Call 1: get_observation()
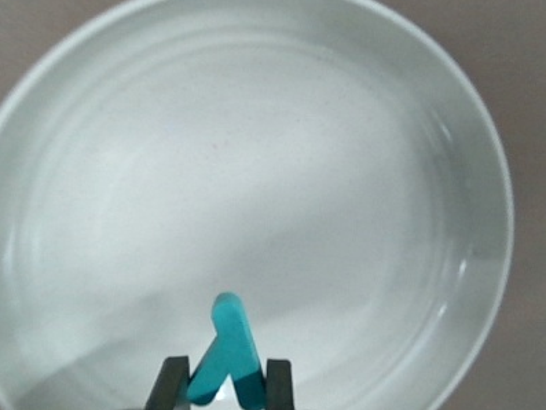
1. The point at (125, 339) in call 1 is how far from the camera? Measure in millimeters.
~208 mm
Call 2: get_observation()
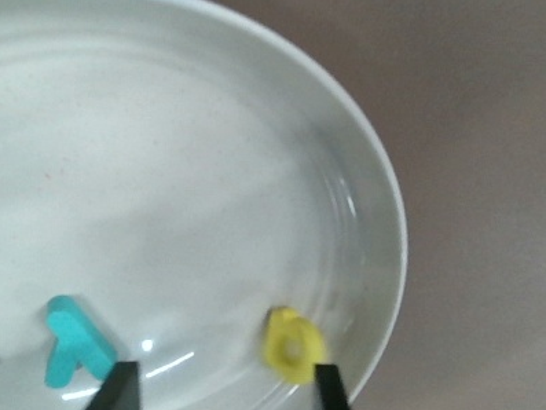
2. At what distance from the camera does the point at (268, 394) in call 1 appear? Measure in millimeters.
~137 mm
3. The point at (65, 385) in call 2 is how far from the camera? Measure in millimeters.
~180 mm
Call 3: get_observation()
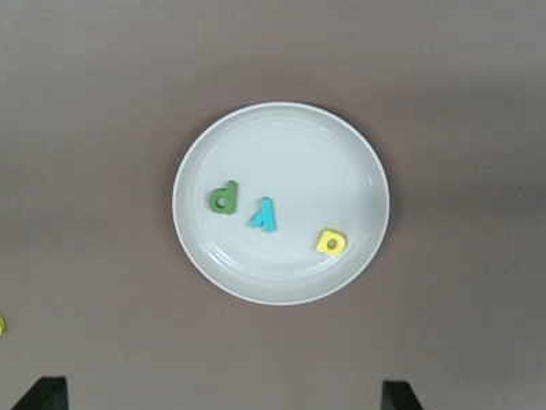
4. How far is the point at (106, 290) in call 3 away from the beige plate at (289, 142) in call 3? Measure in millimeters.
~248 mm
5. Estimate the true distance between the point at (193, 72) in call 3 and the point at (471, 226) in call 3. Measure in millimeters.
~300 mm
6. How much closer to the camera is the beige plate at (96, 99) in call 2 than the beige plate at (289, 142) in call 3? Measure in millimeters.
340 mm
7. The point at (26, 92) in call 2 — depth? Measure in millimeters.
~140 mm
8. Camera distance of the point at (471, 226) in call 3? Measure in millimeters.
~517 mm
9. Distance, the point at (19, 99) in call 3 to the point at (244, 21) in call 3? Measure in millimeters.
~219 mm
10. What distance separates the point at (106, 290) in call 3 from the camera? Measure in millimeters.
~553 mm
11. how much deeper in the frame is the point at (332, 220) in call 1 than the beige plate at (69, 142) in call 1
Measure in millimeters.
~34 mm
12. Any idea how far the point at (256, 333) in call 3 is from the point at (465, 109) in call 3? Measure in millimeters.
~306 mm
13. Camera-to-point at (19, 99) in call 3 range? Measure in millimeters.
~484 mm
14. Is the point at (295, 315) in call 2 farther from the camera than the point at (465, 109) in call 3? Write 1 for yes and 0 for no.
0
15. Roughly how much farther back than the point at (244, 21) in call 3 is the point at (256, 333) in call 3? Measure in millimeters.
~110 mm
